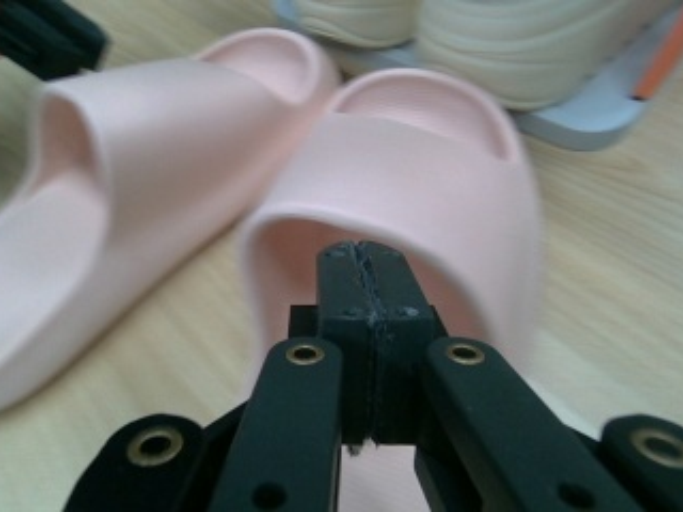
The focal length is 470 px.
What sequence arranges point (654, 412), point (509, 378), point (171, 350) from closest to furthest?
point (509, 378) → point (654, 412) → point (171, 350)

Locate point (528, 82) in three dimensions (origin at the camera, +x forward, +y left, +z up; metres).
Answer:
(0.211, -0.084, 0.078)

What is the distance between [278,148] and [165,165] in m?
0.056

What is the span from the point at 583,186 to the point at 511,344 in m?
0.108

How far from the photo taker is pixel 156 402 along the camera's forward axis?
196mm

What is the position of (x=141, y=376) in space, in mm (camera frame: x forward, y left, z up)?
(204, 90, -54)

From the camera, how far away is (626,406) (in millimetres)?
168

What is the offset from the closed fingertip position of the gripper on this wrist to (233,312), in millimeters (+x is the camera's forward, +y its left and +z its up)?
(100, 53, -20)

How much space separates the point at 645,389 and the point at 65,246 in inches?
10.02

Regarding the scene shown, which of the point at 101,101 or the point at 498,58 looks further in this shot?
the point at 498,58

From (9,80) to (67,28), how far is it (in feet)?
0.568

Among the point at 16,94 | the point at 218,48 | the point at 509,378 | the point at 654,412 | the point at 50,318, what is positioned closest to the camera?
the point at 509,378

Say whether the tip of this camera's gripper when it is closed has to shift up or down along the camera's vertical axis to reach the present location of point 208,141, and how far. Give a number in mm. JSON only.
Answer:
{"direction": "up", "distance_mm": 54}

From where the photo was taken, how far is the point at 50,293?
206mm

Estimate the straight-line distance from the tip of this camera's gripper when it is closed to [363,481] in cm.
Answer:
9.4

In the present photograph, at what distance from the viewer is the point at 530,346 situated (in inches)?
7.09

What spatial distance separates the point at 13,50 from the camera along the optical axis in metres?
0.216

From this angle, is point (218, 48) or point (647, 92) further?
point (218, 48)

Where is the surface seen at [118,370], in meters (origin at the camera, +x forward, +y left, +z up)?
(0.207, 0.102, -0.052)

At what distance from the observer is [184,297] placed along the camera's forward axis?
0.222 meters

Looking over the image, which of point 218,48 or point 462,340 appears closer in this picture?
point 462,340

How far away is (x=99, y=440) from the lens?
192 millimetres

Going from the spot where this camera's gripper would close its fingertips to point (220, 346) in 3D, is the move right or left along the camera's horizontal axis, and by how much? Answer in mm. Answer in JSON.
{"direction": "left", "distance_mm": 57}

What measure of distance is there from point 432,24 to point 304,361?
195 mm

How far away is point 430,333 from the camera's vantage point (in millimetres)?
79

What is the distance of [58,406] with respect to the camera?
7.98 inches

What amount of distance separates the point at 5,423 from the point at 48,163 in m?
0.125
